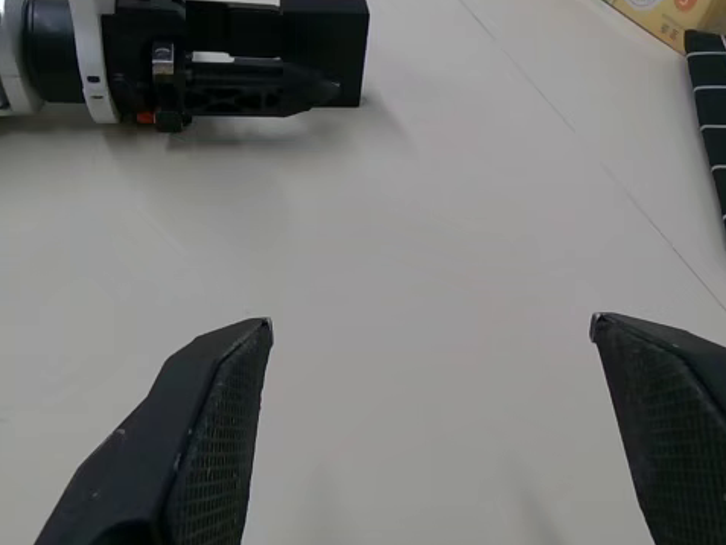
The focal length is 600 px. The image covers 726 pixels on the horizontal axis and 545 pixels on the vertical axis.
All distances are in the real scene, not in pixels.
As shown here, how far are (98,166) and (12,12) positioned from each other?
0.230 ft

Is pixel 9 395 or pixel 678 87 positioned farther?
pixel 678 87

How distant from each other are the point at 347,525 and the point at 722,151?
285 mm

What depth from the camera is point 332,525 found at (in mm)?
182

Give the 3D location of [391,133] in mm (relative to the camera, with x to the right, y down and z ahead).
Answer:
(15, -74, 321)

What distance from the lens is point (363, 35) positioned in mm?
296

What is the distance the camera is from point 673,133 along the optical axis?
1.162ft

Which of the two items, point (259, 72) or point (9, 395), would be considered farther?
point (259, 72)

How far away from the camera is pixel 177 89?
266 mm

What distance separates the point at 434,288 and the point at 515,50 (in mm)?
231

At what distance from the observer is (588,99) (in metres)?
0.372

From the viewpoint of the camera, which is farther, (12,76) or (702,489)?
(12,76)

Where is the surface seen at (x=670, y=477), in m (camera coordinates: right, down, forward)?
(0.040, 0.027, 0.077)

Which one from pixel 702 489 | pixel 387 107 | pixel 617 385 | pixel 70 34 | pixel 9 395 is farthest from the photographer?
pixel 387 107

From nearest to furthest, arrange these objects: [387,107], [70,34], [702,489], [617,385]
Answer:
[702,489], [617,385], [70,34], [387,107]

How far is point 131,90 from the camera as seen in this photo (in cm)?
26.9

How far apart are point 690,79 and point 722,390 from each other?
40.4cm

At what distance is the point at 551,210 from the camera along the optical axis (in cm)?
29.4

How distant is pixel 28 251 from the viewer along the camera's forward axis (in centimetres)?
24.0

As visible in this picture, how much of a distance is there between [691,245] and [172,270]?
240mm

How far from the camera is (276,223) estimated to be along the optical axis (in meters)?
0.266

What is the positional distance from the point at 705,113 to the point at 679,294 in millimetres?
149

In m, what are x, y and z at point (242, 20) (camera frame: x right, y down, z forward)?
(-0.057, -0.120, 0.287)
